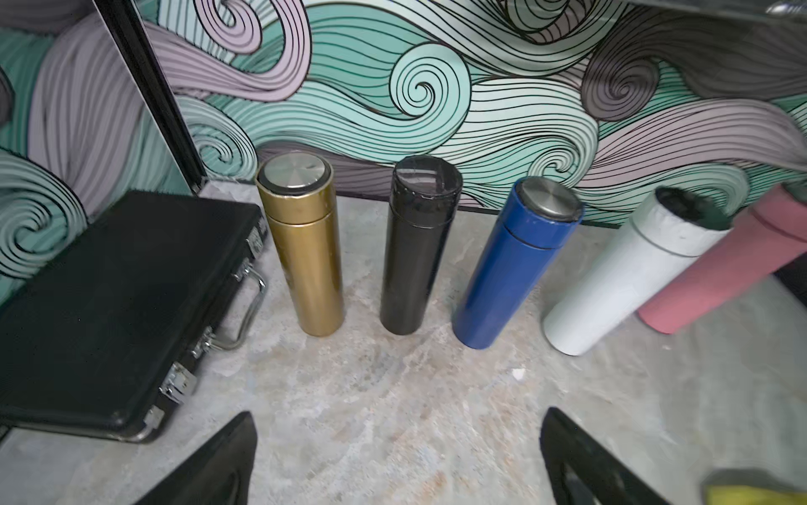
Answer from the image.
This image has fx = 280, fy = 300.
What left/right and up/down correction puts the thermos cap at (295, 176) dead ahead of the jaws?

3.3 inches to the left and 1.5 inches up.

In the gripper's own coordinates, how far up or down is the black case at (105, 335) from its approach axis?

4.4 inches down.

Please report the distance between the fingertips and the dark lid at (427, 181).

~7.3 inches.

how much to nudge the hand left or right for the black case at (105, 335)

12.0 inches to the left.

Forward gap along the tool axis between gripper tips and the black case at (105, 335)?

~6.5 inches.

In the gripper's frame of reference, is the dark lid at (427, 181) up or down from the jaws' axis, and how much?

1.3 inches up.

